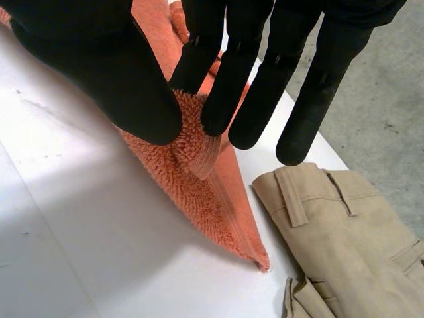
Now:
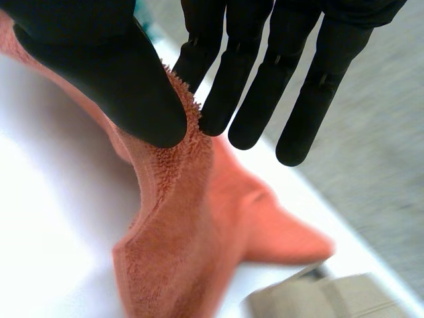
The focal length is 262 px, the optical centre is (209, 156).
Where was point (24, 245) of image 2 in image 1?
[28, 101]
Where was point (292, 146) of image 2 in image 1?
on the gripper
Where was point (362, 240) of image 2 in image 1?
[341, 159]
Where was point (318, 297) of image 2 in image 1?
[322, 179]
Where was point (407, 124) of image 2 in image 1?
[407, 42]
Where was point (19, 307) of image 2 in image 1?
[36, 157]
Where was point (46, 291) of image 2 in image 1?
[61, 147]
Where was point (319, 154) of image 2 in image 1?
hidden
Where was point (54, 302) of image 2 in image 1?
[72, 158]
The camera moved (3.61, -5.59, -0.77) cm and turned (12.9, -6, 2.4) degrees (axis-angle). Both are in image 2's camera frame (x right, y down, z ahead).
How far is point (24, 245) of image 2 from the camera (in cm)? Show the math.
Match in image 1: (28, 101)
Lens distortion: small
Corrected for the turn = (28, 101) rotated by (-12.9, 6, -2.4) degrees = (68, 169)
Parallax in y = 169 − 245 = -76 px
Pixels from centre = 169 − 156 = 13 px
Depth = (focal length × move down − pixels from centre × move ahead) / parallax = (262 × (-5.59) − 13 × (-0.77)) / (-76) = (-1464.58 − (-10.01)) / (-76) = -1454.57 / (-76) = 19.1 cm
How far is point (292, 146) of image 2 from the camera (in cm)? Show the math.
Match in image 1: it moves with the camera, so can't triangulate
Depth by eye ≈ 12.0 cm
